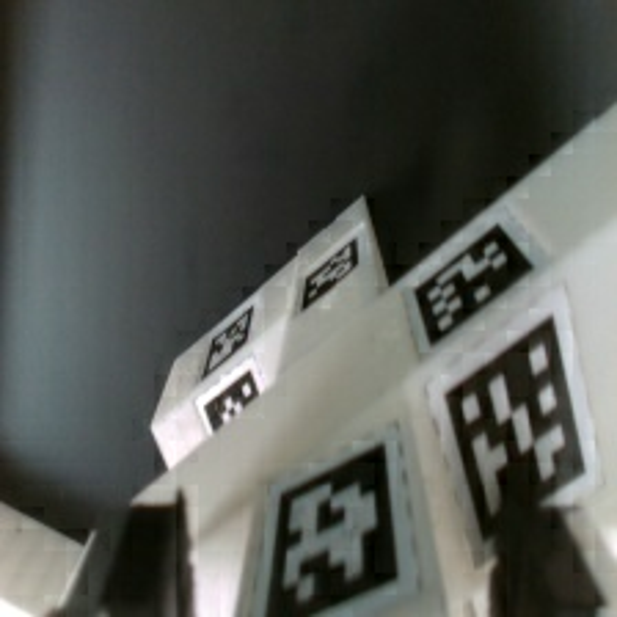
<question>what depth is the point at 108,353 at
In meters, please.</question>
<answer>0.173 m</answer>
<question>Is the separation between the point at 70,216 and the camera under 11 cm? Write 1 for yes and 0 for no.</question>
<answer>0</answer>
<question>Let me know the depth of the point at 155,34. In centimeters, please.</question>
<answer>15.1 cm</answer>
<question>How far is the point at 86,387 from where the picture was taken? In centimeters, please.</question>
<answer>17.6 cm</answer>
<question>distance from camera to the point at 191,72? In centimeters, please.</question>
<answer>15.3 cm</answer>
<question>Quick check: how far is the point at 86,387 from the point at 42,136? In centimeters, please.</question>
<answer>5.6 cm</answer>
